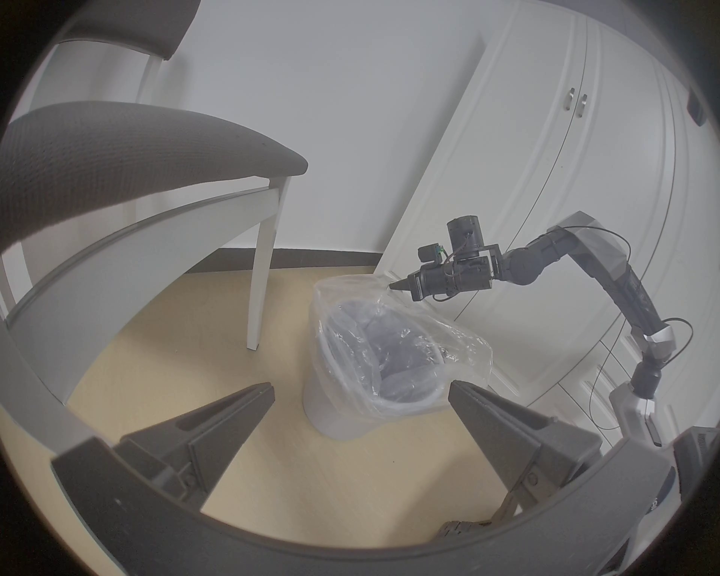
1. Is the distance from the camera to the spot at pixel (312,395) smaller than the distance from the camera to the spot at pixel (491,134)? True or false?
True.
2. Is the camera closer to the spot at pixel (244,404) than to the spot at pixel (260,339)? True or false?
True.
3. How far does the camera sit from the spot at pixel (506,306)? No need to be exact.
The camera is 51 cm from the spot at pixel (506,306).
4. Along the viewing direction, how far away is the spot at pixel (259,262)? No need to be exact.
The spot at pixel (259,262) sits about 32 cm away.
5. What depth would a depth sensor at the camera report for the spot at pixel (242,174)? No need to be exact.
10 cm or so.
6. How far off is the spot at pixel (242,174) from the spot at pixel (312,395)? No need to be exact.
About 36 cm apart.
